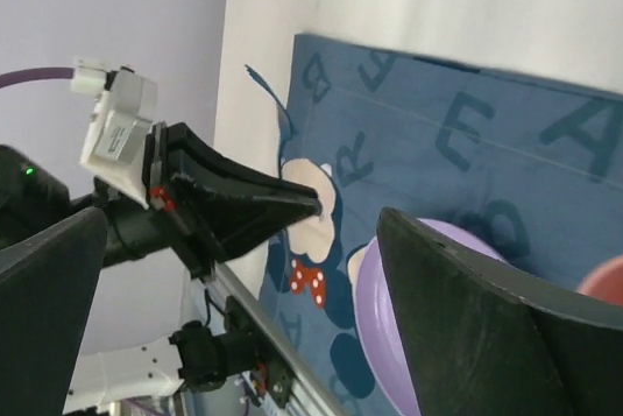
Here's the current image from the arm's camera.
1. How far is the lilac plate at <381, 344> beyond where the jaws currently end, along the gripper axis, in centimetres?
around 6.4 centimetres
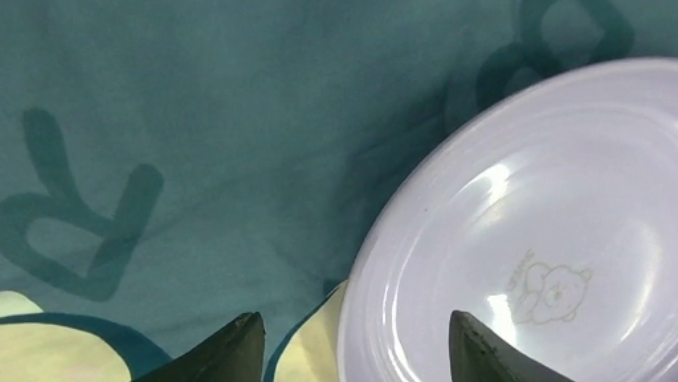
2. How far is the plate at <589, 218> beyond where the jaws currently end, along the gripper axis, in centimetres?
around 6.8 centimetres
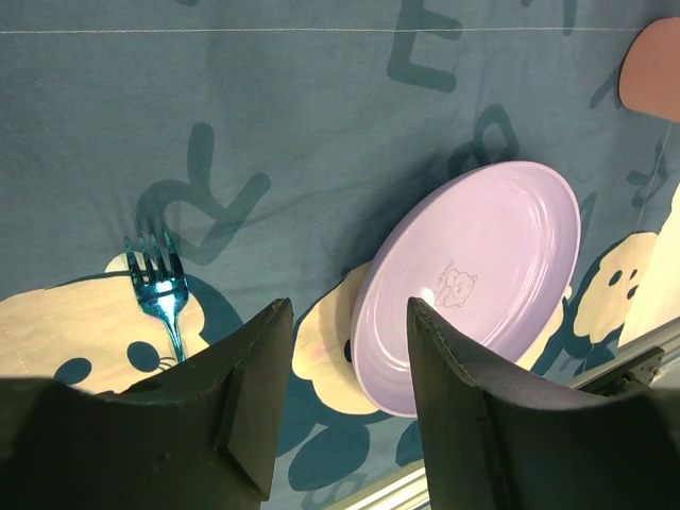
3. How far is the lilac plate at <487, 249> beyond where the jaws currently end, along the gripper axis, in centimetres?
around 11.6 centimetres
